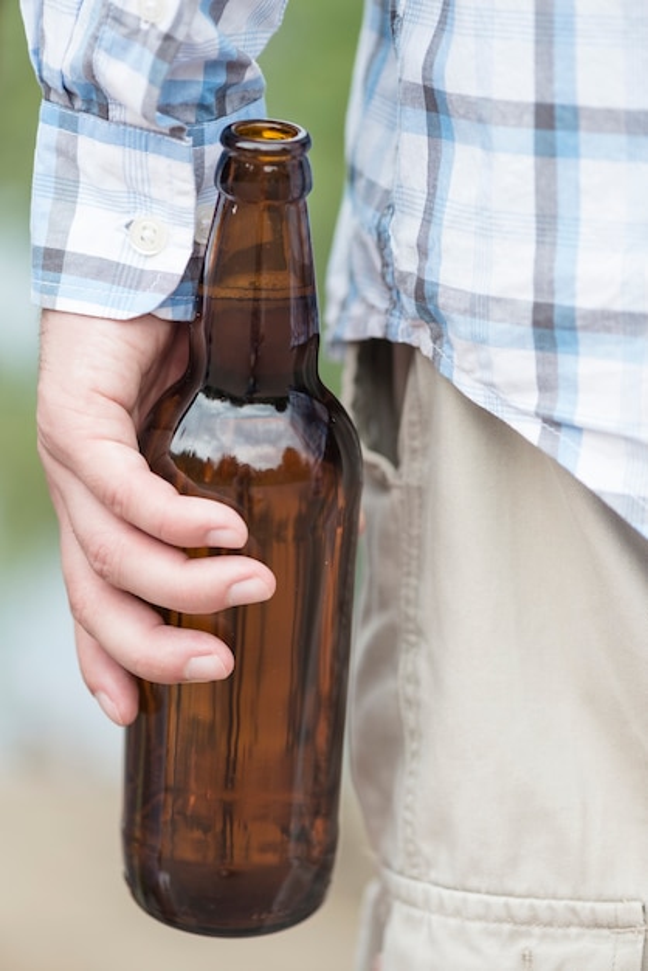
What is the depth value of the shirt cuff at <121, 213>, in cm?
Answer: 65.6 cm
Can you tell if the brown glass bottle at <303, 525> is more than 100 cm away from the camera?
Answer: no
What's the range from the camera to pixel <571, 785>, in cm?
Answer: 64.7 cm
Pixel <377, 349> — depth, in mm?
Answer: 729 mm
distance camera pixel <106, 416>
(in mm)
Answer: 634 mm
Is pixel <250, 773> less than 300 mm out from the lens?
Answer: no
